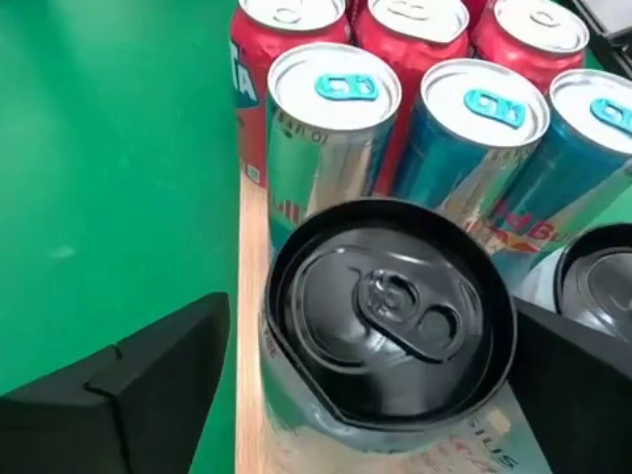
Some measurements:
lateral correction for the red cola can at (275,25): left
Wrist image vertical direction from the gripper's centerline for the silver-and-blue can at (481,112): up
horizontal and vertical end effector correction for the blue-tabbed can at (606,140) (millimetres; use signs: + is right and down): [+95, -35]
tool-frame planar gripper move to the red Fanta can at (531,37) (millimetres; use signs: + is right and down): [+96, -77]
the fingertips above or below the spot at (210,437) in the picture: above
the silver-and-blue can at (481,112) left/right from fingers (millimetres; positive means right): +50
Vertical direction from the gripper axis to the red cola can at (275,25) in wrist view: up
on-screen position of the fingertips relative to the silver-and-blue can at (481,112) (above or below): below
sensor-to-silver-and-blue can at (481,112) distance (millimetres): 163
